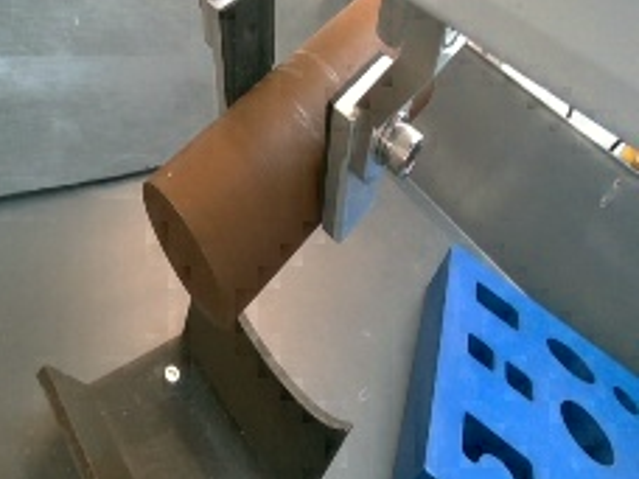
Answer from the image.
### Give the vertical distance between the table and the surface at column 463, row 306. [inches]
2.0 in

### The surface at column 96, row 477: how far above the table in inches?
1.5 in

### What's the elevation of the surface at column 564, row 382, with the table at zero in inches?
2.0 in

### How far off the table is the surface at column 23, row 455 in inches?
0.0 in

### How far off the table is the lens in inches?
9.5 in

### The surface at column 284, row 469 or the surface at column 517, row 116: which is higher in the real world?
the surface at column 517, row 116

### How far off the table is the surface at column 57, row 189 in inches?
0.0 in

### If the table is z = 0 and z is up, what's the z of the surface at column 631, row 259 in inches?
3.6 in

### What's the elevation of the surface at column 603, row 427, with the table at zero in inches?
2.0 in

